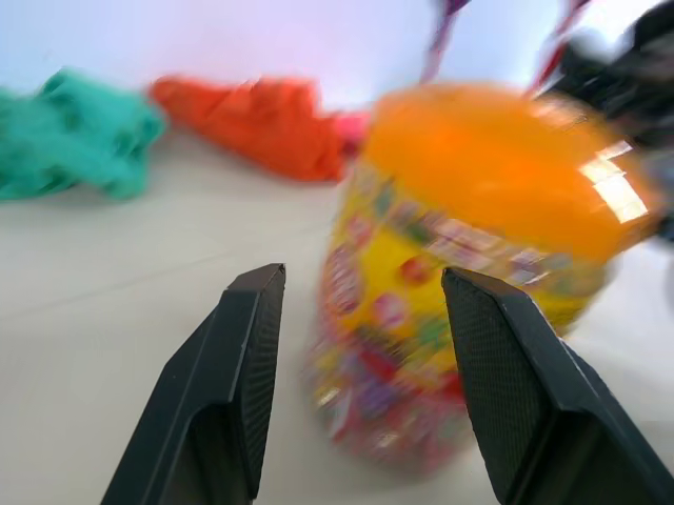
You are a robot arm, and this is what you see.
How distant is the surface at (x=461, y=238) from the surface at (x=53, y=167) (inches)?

15.1 inches

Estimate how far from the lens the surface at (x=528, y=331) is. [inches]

2.6 inches

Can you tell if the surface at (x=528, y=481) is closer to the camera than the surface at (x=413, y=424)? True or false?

true

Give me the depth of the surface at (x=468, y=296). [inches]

3.5 inches

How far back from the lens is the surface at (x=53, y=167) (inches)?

14.7 inches

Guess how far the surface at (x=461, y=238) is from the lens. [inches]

5.6 inches

